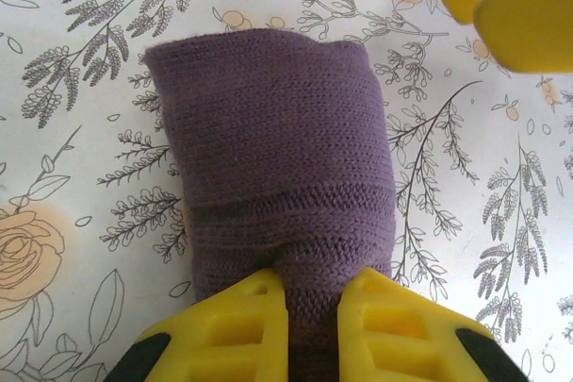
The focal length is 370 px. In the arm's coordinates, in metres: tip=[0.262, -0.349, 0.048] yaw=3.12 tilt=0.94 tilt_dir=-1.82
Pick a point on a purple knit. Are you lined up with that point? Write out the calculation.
Purple knit: at (275, 123)
Where the gripper would land if lowered vertically: (311, 290)
Error right in the image ≈ -0.015 m
Error up in the image ≈ 0.035 m
Image right, in the arm's axes = (cos(yaw), sin(yaw)) = (cos(3.12), sin(3.12)) = (-1.000, 0.022)
Image up, in the arm's axes = (-sin(yaw), cos(yaw)) = (-0.022, -1.000)
Move = error right · image right + error up · image up = -0.015 · (-1.000, 0.022) + 0.035 · (-0.022, -1.000) = (0.014, -0.035) m
Target = tip + move = (0.262, -0.349) + (0.014, -0.035) = (0.276, -0.384) m
Length of the move = √(0.014² + (-0.035)²) = 0.038 m
Lined up (within 0.02 m)? 0.038 ≥ 0.02, so no
